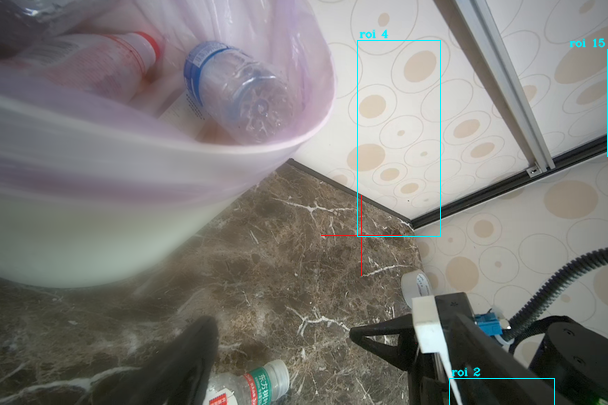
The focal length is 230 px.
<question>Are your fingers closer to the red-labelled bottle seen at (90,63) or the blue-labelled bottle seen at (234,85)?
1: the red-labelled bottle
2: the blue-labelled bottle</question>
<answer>2</answer>
